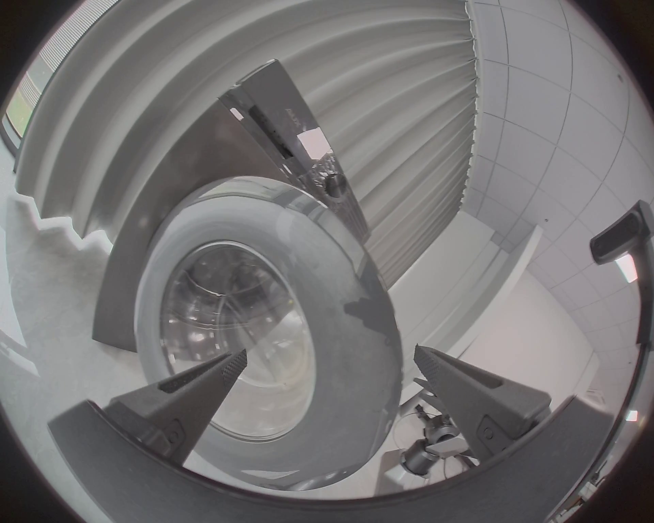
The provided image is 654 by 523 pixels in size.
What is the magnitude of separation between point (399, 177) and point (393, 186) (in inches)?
3.12

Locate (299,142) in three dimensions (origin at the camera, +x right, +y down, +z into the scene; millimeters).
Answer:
(-51, -230, 302)

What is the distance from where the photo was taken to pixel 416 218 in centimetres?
167.8

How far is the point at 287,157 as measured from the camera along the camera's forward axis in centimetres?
31.4

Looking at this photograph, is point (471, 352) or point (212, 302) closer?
point (212, 302)

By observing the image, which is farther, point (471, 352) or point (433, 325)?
point (433, 325)

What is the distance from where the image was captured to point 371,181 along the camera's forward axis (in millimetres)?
1049

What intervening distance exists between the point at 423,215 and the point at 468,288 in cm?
145.4

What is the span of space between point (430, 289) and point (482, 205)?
1.502 m

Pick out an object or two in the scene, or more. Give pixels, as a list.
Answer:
- door [271, 321]

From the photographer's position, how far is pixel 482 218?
2.155 m

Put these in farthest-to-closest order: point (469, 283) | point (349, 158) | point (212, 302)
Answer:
point (469, 283)
point (349, 158)
point (212, 302)

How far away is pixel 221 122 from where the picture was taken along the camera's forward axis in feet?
0.700

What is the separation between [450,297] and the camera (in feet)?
7.476

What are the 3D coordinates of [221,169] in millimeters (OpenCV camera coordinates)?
(-185, -163, 264)

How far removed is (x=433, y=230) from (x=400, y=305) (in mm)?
1199

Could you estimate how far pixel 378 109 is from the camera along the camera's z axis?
74.4 centimetres

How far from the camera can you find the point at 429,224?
6.542 feet
